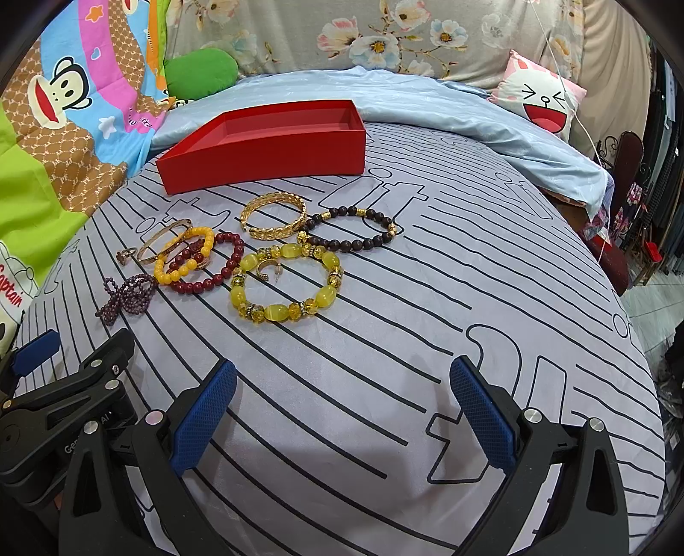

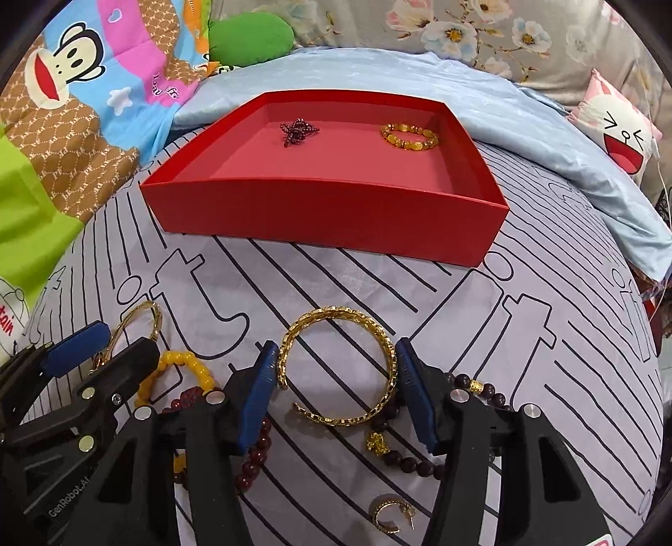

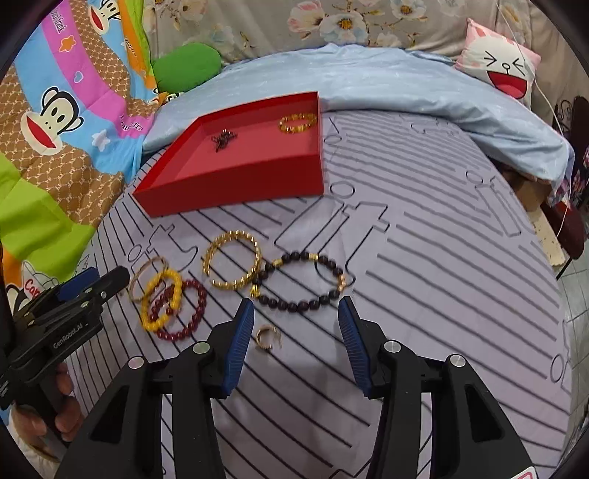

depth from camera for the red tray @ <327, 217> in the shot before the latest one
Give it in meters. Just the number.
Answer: 0.142
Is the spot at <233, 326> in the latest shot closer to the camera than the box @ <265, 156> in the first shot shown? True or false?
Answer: True.
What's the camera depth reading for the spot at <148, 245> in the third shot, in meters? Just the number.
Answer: 0.244
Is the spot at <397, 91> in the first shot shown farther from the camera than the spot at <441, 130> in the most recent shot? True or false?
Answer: True.
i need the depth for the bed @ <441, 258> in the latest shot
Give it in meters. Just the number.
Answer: 0.163
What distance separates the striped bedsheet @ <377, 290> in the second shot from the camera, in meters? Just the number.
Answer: 0.145
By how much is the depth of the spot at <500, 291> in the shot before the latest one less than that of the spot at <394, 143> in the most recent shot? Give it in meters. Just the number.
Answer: 0.129
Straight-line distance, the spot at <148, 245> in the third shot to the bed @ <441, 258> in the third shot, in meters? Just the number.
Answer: 0.318
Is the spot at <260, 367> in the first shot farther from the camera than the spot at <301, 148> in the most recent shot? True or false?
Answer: False.
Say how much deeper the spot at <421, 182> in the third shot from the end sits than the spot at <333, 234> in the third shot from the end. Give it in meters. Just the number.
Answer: 0.060
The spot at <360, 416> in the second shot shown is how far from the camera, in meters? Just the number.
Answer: 0.106
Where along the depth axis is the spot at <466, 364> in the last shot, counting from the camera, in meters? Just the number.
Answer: 0.059
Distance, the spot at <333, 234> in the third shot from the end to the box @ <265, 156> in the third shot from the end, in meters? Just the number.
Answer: 0.125
